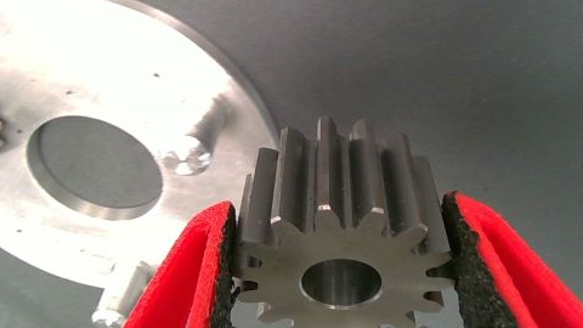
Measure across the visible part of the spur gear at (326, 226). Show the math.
Real span ≈ 3.7 cm
Edge pixels: (240, 221), (445, 234)
Span in the image = √((445 - 240)² + (234 - 221)²) = 205 px
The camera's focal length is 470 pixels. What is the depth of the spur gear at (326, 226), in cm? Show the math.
Distance = focal length · real span / span in the image = 470 · 3.7 / 205 = 8.5 cm
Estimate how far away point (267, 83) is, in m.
0.15
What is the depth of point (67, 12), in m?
0.14
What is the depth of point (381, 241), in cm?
8.0
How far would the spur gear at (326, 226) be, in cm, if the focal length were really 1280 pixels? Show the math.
Distance = focal length · real span / span in the image = 1280 · 3.7 / 205 = 23.1 cm
